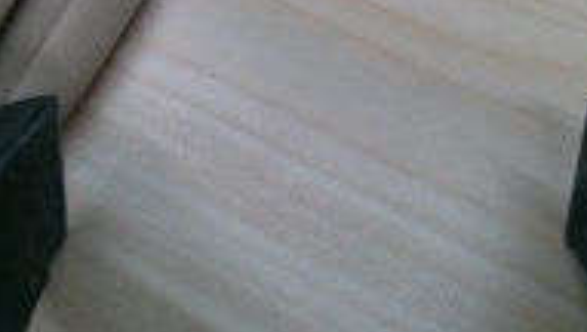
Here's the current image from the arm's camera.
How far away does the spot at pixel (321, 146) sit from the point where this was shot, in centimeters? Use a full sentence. The distance between the lens and the spot at pixel (321, 146) is 11.3cm.
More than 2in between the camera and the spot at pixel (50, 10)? yes
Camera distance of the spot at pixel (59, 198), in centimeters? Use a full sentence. Looking through the camera, the spot at pixel (59, 198) is about 8.5cm away.
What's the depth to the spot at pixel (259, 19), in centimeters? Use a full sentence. Measured from the camera, the spot at pixel (259, 19) is 12.1cm away.
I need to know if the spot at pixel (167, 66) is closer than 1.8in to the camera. no
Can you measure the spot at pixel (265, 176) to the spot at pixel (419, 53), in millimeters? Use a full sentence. From the spot at pixel (265, 176) to the spot at pixel (419, 53) it is 36mm.
